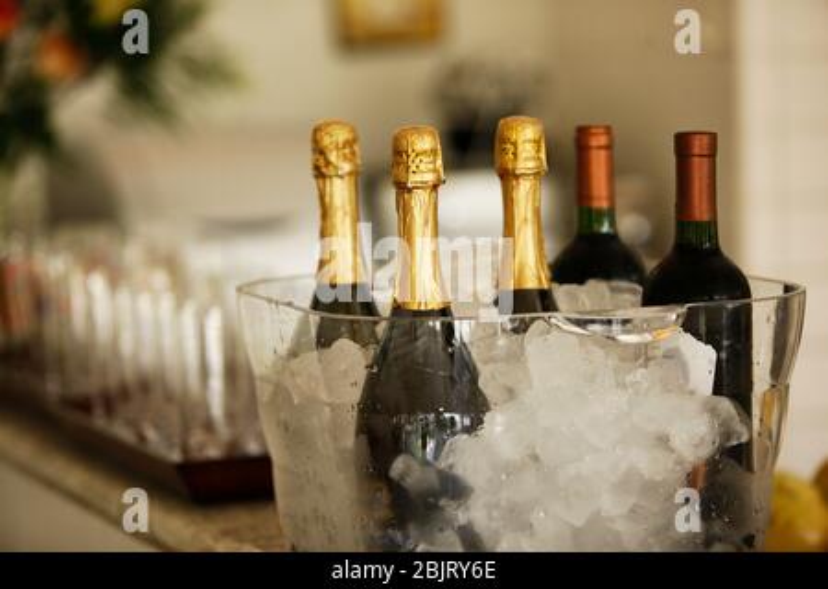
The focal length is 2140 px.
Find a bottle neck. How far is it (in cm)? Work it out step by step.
Location: (418, 251)
Endpoints: (416, 188), (420, 310)
Size in pixels = √((420 − 416)² + (310 − 188)²) = 122 px
Real size ≈ 8.4 cm
Depth = focal length × real size / size in pixels = 2140 × 8.4 / 122 = 147.3 cm
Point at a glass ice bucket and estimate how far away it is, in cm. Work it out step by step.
Location: (538, 433)
Endpoints: (267, 433), (781, 422)
Size in pixels = √((781 − 267)² + (433 − 422)²) = 514 px
Real size ≈ 34.9 cm
Depth = focal length × real size / size in pixels = 2140 × 34.9 / 514 = 145.3 cm
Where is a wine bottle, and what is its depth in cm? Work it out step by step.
Location: (416, 363)
Endpoints: (413, 547), (424, 127)
Size in pixels = √((424 − 413)² + (547 − 127)²) = 420 px
Real size ≈ 28.6 cm
Depth = focal length × real size / size in pixels = 2140 × 28.6 / 420 = 145.7 cm
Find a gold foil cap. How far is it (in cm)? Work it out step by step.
Location: (416, 157)
Endpoints: (414, 127), (420, 184)
Size in pixels = √((420 − 414)² + (184 − 127)²) = 57 px
Real size ≈ 3.9 cm
Depth = focal length × real size / size in pixels = 2140 × 3.9 / 57 = 146.4 cm
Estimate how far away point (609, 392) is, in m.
1.44
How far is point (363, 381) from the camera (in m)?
1.49
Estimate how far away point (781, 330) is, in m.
1.50
